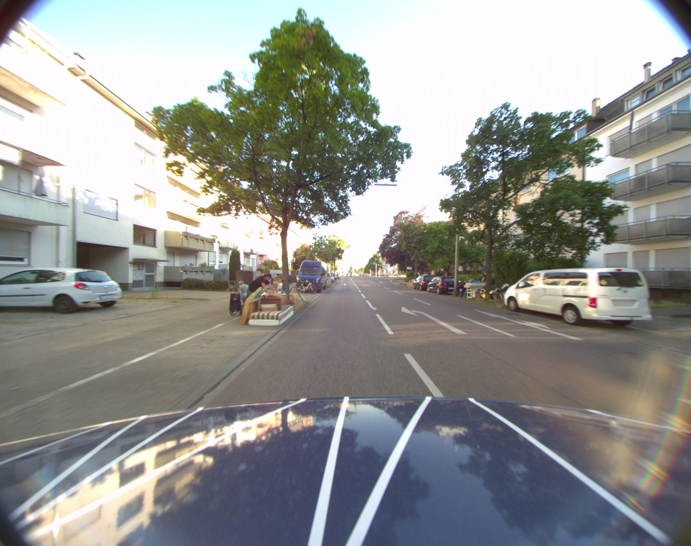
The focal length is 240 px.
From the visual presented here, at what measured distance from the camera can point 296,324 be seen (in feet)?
26.7

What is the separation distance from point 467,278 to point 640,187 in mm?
11798

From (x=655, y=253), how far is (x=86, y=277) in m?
28.0

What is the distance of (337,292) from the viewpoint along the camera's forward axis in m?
21.0

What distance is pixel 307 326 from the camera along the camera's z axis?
306 inches

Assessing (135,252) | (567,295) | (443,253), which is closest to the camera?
(567,295)

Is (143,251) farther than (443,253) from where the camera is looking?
No

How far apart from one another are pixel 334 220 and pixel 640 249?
1919 cm

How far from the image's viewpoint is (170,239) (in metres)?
18.8

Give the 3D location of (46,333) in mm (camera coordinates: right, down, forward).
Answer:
(-7576, 1452, 6114)

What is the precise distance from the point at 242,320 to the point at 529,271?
68.1ft

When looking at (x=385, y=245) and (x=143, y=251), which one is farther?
(x=385, y=245)

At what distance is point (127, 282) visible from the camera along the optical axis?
1580cm

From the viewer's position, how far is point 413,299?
1577cm

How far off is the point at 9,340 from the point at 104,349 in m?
2.53

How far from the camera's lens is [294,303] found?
11371mm

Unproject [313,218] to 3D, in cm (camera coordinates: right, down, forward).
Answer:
(-189, -325, 1384)

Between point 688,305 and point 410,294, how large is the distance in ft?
47.8

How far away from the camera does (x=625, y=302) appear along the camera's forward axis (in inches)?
275

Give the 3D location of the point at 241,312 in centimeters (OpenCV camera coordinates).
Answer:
(-353, 122, 818)

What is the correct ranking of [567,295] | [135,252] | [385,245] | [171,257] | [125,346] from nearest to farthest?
1. [125,346]
2. [567,295]
3. [135,252]
4. [171,257]
5. [385,245]

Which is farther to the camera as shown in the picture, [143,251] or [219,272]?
[219,272]

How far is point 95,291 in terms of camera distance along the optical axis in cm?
842
